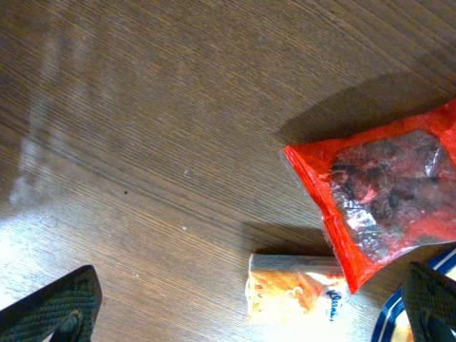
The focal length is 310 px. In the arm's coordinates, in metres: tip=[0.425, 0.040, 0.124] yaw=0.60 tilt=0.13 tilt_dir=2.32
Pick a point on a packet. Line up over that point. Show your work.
Packet: at (295, 291)
Going straight down, the gripper lands at: (255, 158)
Offset right in the picture ≈ 0.031 m
Offset up in the picture ≈ -0.091 m
Picture right, in the arm's axes = (cos(yaw), sin(yaw)) = (cos(0.60), sin(0.60)) = (0.825, 0.565)
Picture up, in the arm's axes = (-sin(yaw), cos(yaw)) = (-0.565, 0.825)
Move = offset right × picture right + offset up × picture up = 0.031 × (0.825, 0.565) + (-0.091) × (-0.565, 0.825) = (0.077, -0.058) m
New position = tip + move = (0.425, 0.040) + (0.077, -0.058) = (0.502, -0.018) m
Distance to move = √(0.077² + (-0.058)²) = 0.096 m
Already lined up (within 0.02 m)? 0.096 ≥ 0.02, so no
